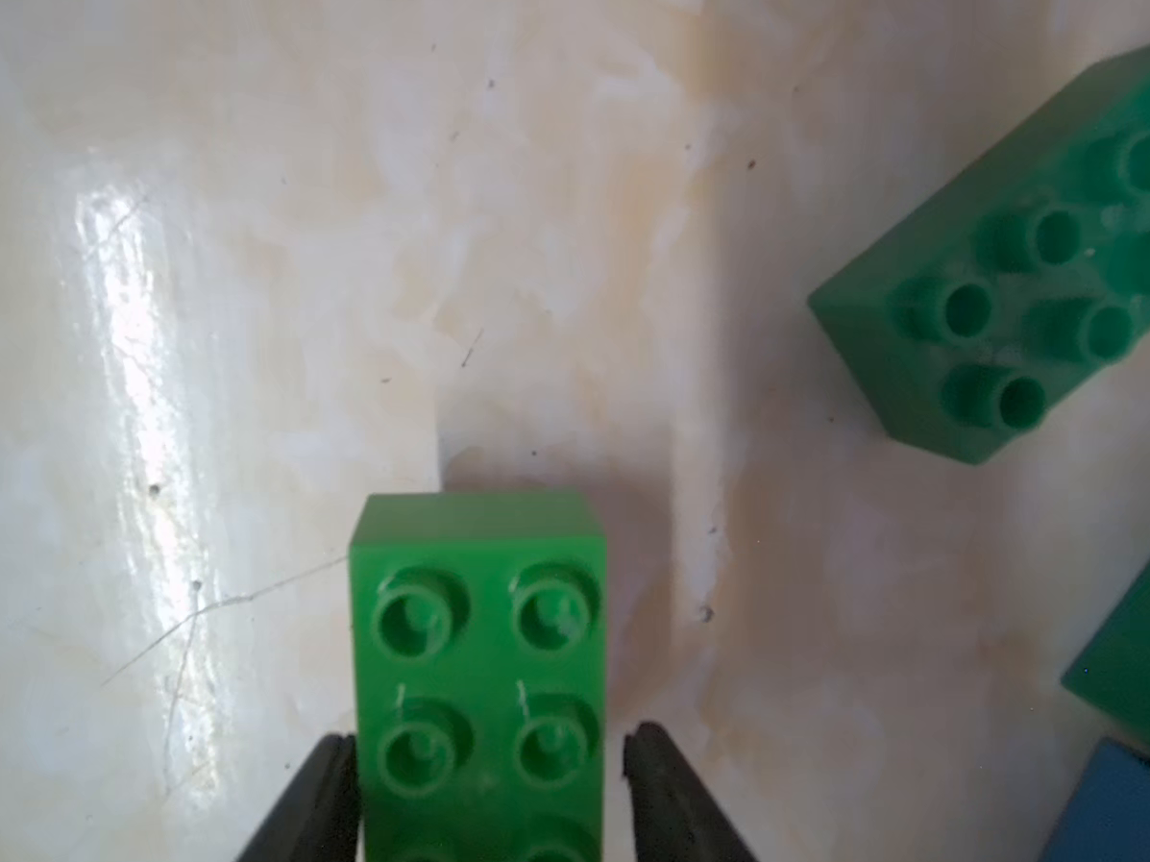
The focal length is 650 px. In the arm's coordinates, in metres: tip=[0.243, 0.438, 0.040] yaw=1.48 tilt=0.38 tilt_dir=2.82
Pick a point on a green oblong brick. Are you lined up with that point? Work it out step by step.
Green oblong brick: pixel (477, 644)
Spot straight below the gripper: (499, 775)
Error right in the image ≈ -0.003 m
Error up in the image ≈ 0.025 m
Image right, in the arm's axes = (cos(yaw), sin(yaw)) = (cos(1.48), sin(1.48)) = (0.091, 0.996)
Image up, in the arm's axes = (-sin(yaw), cos(yaw)) = (-0.996, 0.091)
Move = error right * image right + error up * image up = -0.003 * (0.091, 0.996) + 0.025 * (-0.996, 0.091) = (-0.025, -0.001) m
New position = tip + move = (0.243, 0.438) + (-0.025, -0.001) = (0.218, 0.437) m
Length of the move = sqrt((-0.025)^2 + (-0.001)^2) = 0.025 m
Lined up (within 0.02 m)? 0.025 >= 0.02, so no
